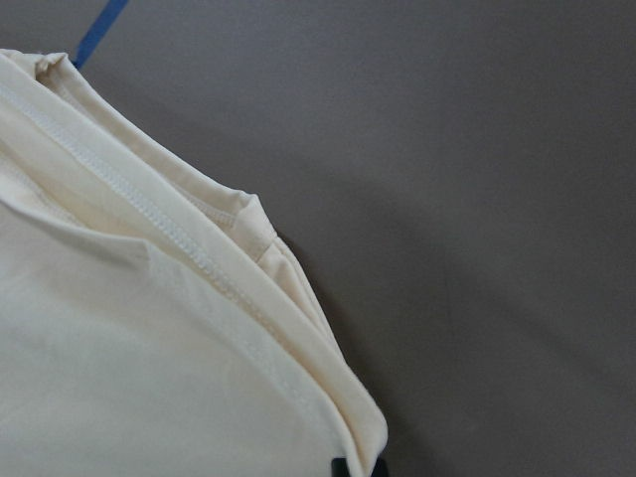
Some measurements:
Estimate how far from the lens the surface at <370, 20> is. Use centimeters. Roughly 22 centimeters from the viewpoint.
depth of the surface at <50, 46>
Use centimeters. Roughly 26 centimeters.
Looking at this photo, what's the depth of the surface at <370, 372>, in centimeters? Approximately 21 centimeters.
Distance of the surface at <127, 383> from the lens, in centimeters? It's roughly 20 centimeters from the lens.
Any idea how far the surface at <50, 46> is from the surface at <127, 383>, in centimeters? About 19 centimeters.
